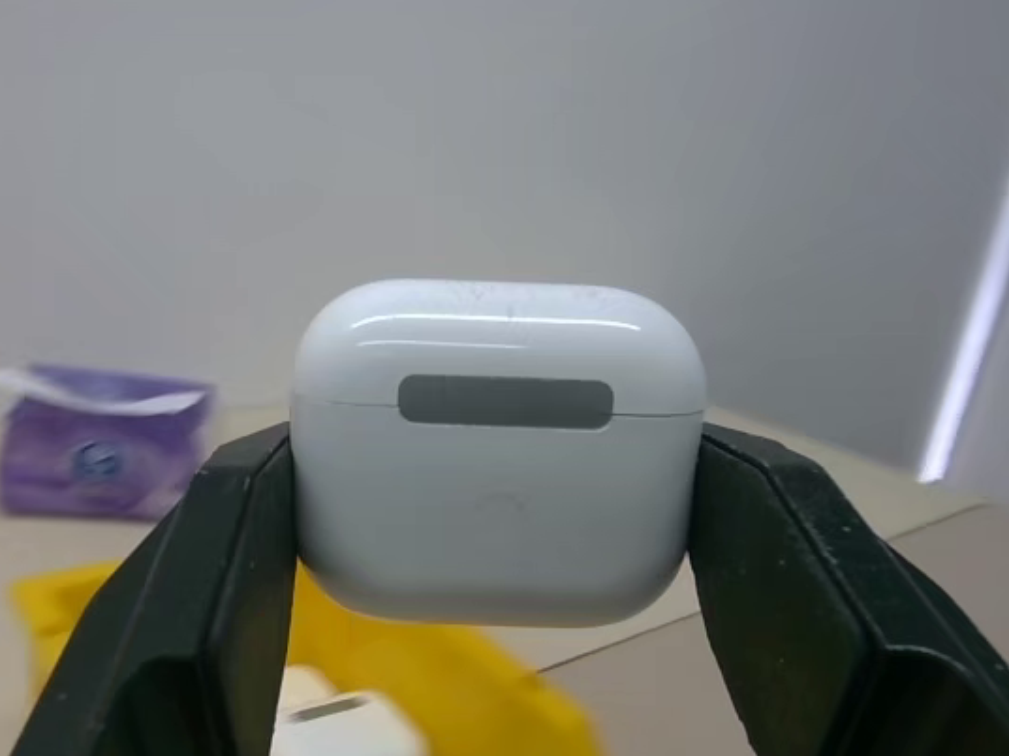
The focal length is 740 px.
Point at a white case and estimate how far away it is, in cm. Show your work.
Position in the image: (496, 435)
Edges: (294, 446), (694, 460)
Span in the image = √((694 - 294)² + (460 - 446)²) = 400 px
Physical span ≈ 4.7 cm
Depth = focal length × physical span / span in the image = 740 × 4.7 / 400 = 8.7 cm
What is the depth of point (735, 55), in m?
0.862
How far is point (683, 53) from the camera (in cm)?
82.3
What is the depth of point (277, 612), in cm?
8.5
